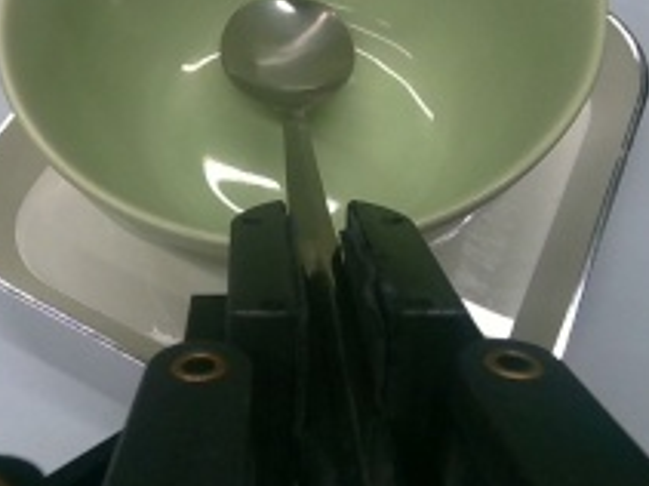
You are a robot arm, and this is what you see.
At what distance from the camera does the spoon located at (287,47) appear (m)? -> Roughly 0.180m.
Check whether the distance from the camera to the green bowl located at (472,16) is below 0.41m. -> yep
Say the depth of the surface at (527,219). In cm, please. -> Depth: 18.7cm.
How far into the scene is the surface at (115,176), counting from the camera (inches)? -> Its depth is about 5.8in.
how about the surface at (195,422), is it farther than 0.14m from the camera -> nope
